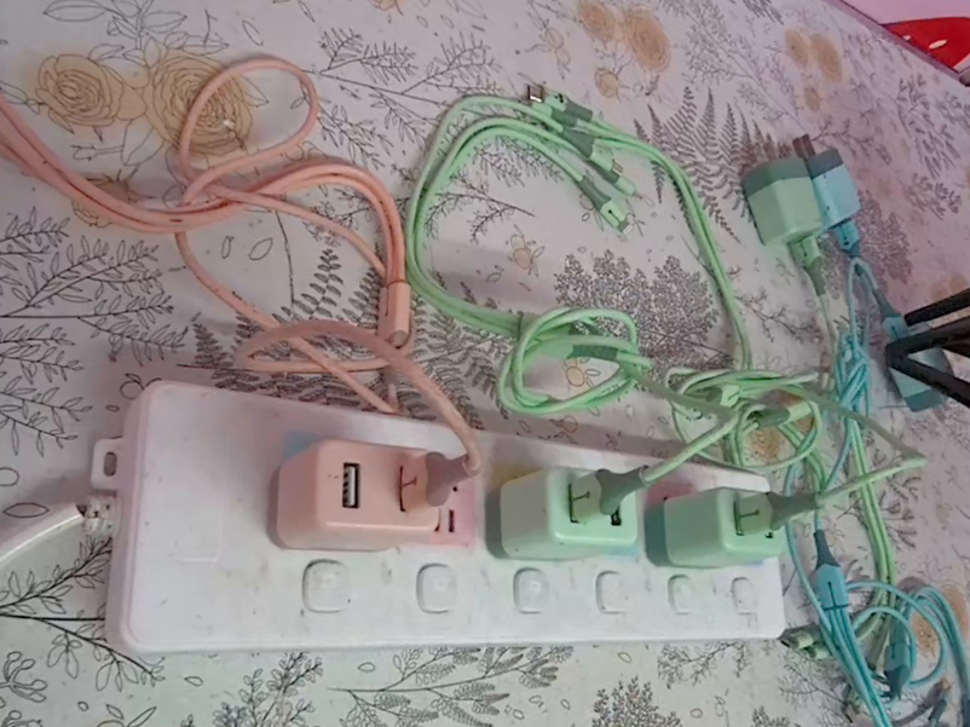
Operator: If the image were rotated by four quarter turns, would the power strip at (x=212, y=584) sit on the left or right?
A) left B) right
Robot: A
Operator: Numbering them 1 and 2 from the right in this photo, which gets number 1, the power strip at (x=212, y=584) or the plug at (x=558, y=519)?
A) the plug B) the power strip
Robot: A
